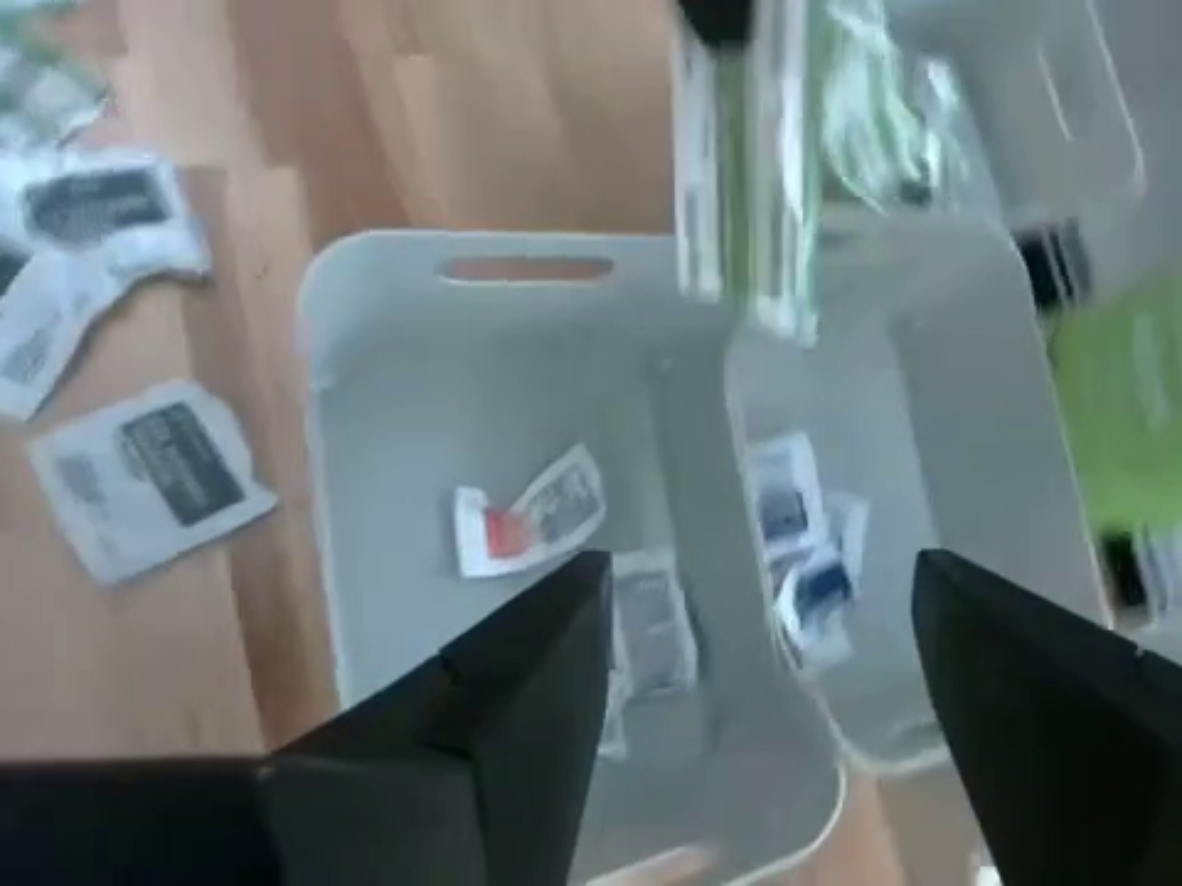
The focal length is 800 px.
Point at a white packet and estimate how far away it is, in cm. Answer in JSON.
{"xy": [146, 466], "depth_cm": 24.4}
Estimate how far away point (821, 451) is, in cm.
36.3
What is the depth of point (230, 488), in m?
0.253
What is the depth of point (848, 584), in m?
0.330
